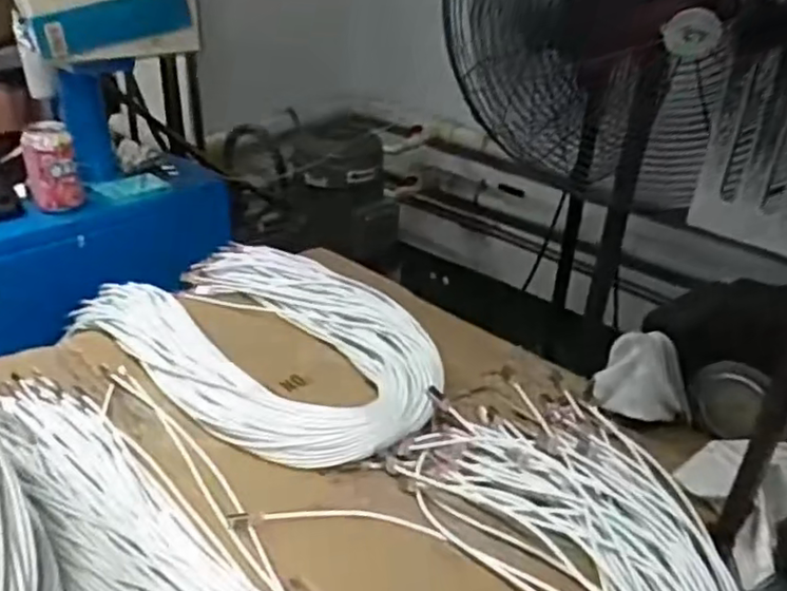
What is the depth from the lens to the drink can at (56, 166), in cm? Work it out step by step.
Edges: (40, 121), (61, 212)
Real span across the view ≈ 12.9 cm
Span in the image = sqrt((61 - 40)^2 + (212 - 121)^2) = 93 px
Focal length ≈ 680 px
Distance = focal length * real span / span in the image = 680 * 12.9 / 93 = 94.3 cm
